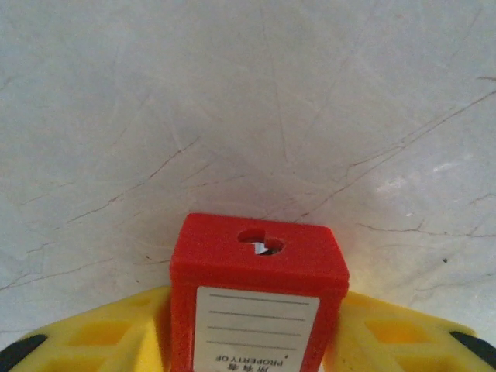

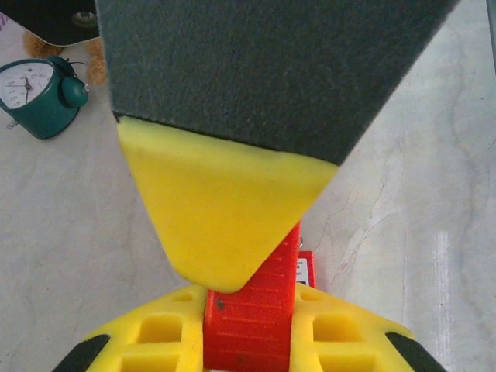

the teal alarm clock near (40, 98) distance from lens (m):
0.340
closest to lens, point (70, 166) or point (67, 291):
point (67, 291)
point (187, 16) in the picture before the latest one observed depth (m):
0.061
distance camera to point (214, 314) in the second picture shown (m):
0.069
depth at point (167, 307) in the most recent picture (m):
0.074
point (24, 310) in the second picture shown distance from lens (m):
0.301
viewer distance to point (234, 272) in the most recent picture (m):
0.061
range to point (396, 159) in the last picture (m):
0.307
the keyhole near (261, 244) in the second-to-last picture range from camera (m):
0.078
